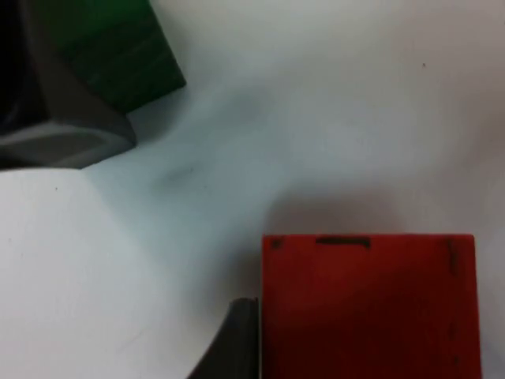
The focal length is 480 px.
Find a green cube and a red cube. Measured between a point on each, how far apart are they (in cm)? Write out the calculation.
Green cube: pixel (119, 56), depth ≈ 12.6 cm
Red cube: pixel (368, 308), depth ≈ 10.1 cm
Difference across the image ≈ 8.4 cm
Depth difference = 12.6 - 10.1 = 2.5 cm
Distance = sqrt(difference across the image^2 + depth difference^2) = sqrt(8.4^2 + 2.5^2) = 8.8 cm
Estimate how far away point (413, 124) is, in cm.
16.1
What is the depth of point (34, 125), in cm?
6.6
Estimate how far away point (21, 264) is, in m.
0.157
